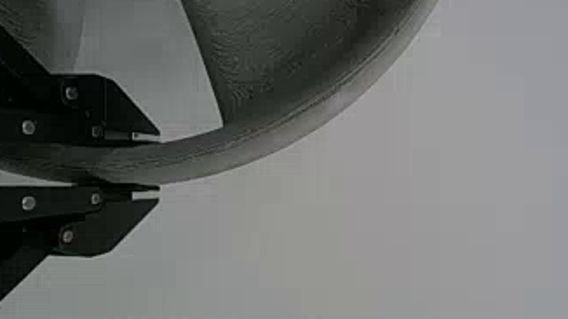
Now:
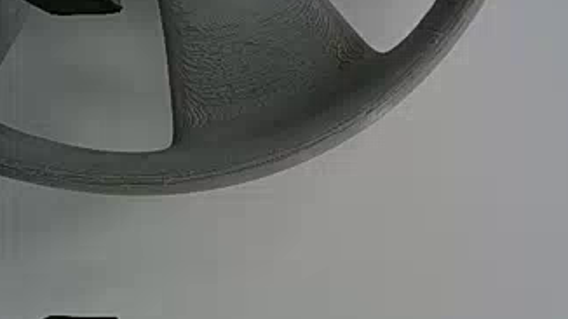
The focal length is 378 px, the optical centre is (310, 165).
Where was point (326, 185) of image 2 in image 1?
[286, 172]
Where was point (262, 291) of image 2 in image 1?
[232, 255]
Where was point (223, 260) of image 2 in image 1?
[202, 228]
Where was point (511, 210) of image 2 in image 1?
[437, 200]
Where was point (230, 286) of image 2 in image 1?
[207, 250]
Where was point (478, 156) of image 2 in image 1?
[412, 154]
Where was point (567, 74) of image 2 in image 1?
[489, 90]
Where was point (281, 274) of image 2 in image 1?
[247, 242]
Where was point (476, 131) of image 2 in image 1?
[411, 134]
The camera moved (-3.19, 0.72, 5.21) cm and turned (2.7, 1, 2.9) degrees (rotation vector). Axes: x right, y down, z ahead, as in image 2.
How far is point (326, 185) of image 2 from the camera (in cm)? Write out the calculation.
Match in image 1: (286, 172)
Lens distortion: small
Corrected for the turn = (286, 172) rotated by (-2.7, -1, -2.9) degrees = (280, 191)
Parallax in x = 280 - 326 = -46 px
Pixels from centre = 280 - 310 = -30 px
Depth = (focal length × move right - pixels from centre × move ahead) / parallax = (378 × (-3.19) - (-30) × 5.21) / (-46) = (-1205.82 - (-156.3)) / (-46) = -1049.52 / (-46) = 22.8 cm
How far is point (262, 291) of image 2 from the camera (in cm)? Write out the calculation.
Match in image 1: (232, 255)
Lens distortion: small
Corrected for the turn = (232, 255) rotated by (-2.7, -1, -2.9) degrees = (229, 279)
Parallax in x = 229 - 262 = -33 px
Pixels from centre = 229 - 310 = -81 px
Depth = (focal length × move right - pixels from centre × move ahead) / parallax = (378 × (-3.19) - (-81) × 5.21) / (-33) = (-1205.82 - (-422.01)) / (-33) = -783.81 / (-33) = 23.8 cm
